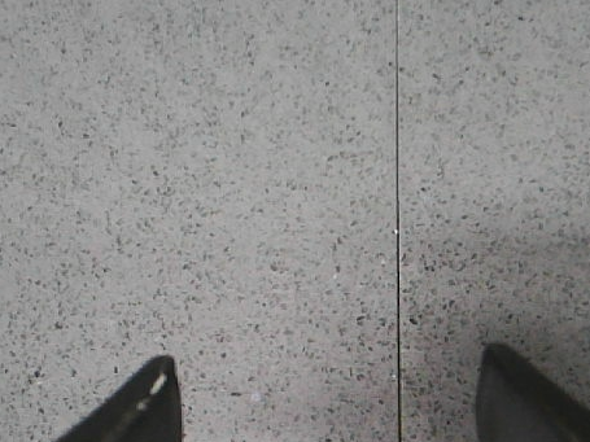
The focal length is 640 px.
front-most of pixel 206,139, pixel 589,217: pixel 589,217
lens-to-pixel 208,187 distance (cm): 31.4
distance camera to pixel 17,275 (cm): 32.0
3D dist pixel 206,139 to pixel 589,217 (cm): 18.3
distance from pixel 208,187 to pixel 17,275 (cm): 10.2
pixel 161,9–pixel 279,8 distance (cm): 6.5
